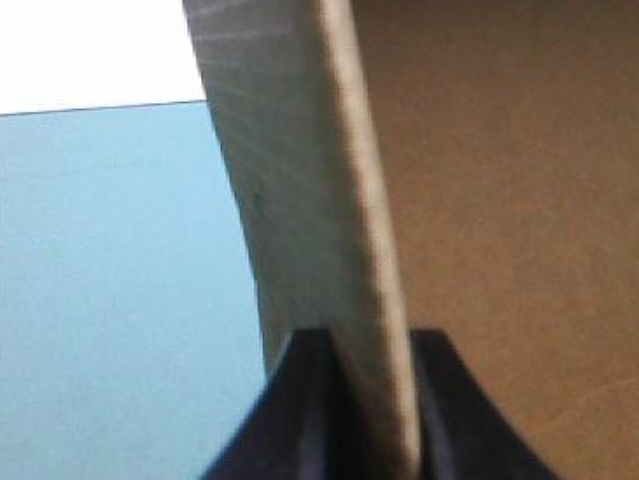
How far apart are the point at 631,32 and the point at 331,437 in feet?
0.51

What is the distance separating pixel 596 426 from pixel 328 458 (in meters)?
0.16

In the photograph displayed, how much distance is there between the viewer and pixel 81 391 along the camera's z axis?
0.42 m

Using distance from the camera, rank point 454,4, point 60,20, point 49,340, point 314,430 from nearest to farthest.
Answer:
point 314,430 < point 454,4 < point 49,340 < point 60,20

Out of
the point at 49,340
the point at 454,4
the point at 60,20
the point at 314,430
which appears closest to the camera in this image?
the point at 314,430

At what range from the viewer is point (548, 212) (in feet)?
0.70

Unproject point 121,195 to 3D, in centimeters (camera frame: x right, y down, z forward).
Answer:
(-12.1, -2.8, 53.9)

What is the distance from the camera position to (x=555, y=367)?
22.0 cm

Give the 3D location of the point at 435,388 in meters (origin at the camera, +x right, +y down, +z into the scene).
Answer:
(0.013, 0.017, 0.099)

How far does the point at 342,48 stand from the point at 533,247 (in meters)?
0.14

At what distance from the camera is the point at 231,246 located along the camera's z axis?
0.53 meters

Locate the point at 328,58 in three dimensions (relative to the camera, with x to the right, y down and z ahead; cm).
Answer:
(0.1, -1.8, 8.4)

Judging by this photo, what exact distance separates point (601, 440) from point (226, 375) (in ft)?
0.83

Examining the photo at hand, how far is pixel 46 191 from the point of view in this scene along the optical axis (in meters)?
0.53

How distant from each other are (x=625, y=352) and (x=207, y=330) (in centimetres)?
28.2

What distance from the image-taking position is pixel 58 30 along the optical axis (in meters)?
0.62

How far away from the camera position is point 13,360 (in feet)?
1.41

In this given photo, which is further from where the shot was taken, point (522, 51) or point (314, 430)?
point (522, 51)

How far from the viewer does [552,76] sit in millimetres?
206

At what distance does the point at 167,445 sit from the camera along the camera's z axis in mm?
411

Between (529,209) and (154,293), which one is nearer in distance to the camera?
(529,209)

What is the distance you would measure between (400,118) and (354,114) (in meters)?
0.12

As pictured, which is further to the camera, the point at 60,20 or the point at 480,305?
the point at 60,20
